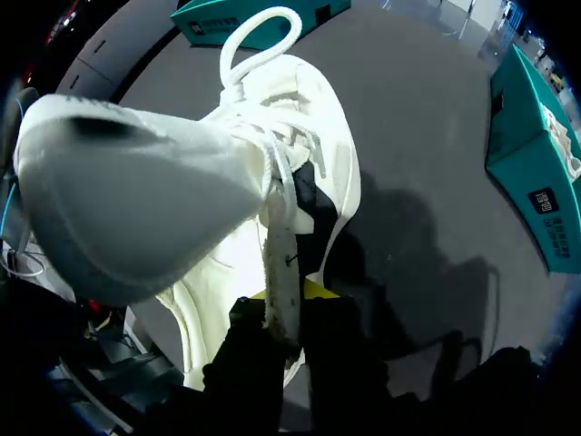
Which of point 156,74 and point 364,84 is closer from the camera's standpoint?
point 364,84

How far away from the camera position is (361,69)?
235mm

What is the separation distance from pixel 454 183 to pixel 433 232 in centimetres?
7.4

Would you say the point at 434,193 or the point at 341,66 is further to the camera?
the point at 341,66

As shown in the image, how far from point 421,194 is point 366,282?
123mm

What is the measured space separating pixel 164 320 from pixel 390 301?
364mm

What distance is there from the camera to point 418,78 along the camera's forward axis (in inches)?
8.39

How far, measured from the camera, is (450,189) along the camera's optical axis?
0.614ft

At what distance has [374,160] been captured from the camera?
21.4 cm

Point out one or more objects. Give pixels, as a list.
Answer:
- tongue (280, 263)
- shoe (182, 200)

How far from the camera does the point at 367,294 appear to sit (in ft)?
0.639

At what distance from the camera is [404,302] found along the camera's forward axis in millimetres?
183

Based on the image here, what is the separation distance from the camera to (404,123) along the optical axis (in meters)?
0.212

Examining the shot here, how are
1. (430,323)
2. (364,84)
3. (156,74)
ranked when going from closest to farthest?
(430,323)
(364,84)
(156,74)

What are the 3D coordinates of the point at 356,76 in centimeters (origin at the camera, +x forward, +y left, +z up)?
(23.5, -9.5, 20.4)

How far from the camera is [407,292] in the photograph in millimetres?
184

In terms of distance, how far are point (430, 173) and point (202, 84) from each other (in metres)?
0.428

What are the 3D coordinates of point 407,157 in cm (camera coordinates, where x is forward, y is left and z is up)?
(20.6, -14.1, 6.4)
